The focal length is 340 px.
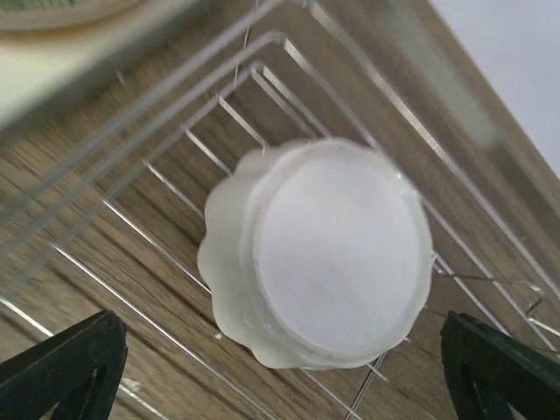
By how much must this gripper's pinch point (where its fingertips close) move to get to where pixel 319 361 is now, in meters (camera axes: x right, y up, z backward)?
(0.017, -0.035, -0.061)

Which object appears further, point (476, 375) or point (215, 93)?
point (215, 93)

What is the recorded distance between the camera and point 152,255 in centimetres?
20.3

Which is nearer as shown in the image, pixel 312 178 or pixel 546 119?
pixel 312 178

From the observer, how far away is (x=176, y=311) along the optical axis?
0.668 ft

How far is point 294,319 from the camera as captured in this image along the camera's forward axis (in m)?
0.155

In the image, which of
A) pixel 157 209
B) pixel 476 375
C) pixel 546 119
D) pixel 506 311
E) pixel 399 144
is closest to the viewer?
pixel 476 375

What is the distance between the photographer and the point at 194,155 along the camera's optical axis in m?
0.223

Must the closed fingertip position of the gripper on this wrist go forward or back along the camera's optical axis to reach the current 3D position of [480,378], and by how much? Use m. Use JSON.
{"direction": "back", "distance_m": 0.018}

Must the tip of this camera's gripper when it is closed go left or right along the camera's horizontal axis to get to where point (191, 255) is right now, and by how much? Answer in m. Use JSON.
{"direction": "left", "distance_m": 0.056}

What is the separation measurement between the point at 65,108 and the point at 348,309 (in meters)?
0.189

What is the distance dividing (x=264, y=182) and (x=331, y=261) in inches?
1.97

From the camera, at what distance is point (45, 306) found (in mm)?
177

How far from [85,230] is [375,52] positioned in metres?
0.277

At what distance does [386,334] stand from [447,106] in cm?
26.3

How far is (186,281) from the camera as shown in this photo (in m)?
0.209

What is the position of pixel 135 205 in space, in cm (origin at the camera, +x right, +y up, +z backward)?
(-8.5, 0.3, -20.3)

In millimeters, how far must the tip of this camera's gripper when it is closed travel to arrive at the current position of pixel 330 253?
77

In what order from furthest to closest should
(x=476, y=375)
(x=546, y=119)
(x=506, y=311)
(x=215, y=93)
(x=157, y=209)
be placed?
(x=546, y=119)
(x=506, y=311)
(x=215, y=93)
(x=157, y=209)
(x=476, y=375)

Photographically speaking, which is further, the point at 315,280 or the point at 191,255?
the point at 191,255

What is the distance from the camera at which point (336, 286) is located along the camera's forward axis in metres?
0.166

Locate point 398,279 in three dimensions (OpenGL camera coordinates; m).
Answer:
(0.064, -0.037, -0.182)

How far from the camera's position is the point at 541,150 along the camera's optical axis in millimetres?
397

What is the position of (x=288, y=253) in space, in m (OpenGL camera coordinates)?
(0.005, -0.020, -0.159)

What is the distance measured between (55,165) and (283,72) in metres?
0.169

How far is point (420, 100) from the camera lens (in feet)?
1.063

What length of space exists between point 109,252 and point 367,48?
0.269 metres
